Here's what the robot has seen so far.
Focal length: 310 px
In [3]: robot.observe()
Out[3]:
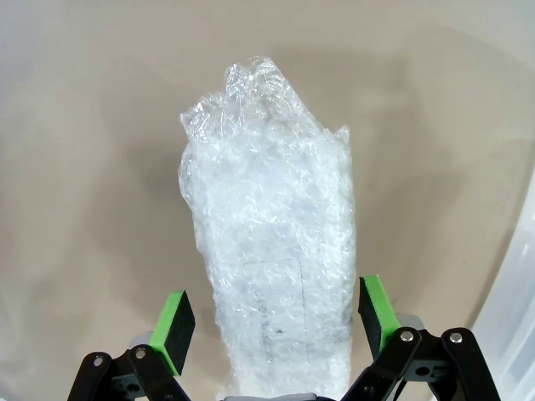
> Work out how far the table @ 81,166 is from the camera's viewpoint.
It's about 17.8 centimetres away.
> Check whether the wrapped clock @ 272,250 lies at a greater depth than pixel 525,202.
No
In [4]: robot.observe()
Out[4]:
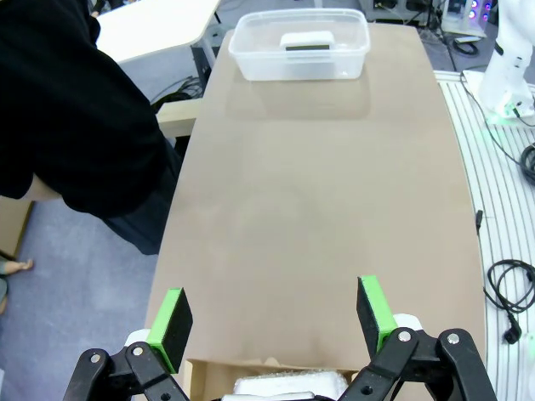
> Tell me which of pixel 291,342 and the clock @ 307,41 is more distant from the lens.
That would be the clock @ 307,41.
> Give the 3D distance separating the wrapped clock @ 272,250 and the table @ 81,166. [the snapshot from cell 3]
approx 14.9 centimetres
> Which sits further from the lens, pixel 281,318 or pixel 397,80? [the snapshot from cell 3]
Pixel 397,80, by depth.
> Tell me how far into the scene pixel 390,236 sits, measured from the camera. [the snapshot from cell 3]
About 18.5 centimetres.
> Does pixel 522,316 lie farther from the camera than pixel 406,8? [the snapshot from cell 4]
No
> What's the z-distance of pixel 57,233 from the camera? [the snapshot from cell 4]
182.6 centimetres or so.
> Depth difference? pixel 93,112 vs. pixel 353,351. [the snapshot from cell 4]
Approximately 7.7 centimetres.
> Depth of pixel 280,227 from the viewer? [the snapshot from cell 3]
Roughly 10.4 centimetres.
